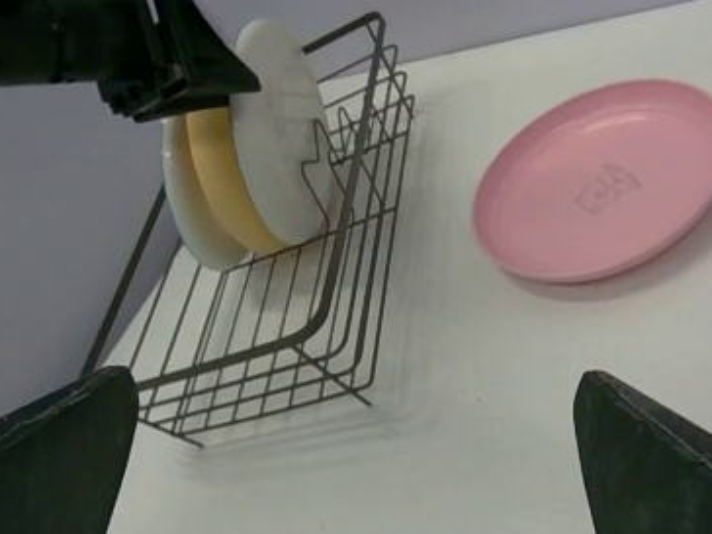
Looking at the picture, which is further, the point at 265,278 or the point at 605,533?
the point at 265,278

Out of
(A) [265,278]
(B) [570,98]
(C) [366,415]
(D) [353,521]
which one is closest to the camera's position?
(D) [353,521]

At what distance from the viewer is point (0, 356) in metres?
0.828

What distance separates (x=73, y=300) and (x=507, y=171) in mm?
525

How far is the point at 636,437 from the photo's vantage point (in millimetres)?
111

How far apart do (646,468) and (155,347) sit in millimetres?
757

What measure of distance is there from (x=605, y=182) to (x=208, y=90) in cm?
30.5

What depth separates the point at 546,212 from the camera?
599 millimetres

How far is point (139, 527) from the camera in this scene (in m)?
0.646

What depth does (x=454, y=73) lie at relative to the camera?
0.827 meters

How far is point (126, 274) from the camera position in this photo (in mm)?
811

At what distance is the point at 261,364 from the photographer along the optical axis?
69.0 cm

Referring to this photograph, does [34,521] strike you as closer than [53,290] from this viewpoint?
Yes

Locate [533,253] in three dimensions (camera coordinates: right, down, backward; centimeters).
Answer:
(13.4, -1.0, -57.9)

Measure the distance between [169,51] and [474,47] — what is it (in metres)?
0.410

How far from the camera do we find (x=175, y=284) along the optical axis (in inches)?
34.62

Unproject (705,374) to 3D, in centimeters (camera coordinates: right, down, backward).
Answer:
(20.5, 6.3, -44.2)

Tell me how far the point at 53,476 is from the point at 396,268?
22.14 inches

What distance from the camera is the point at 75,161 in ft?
2.914

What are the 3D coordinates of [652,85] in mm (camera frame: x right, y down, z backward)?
(231, -142, -594)

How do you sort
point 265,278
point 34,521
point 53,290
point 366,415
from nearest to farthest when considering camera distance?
point 34,521
point 366,415
point 265,278
point 53,290

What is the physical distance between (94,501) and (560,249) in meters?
0.481

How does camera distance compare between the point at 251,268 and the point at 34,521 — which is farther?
the point at 251,268
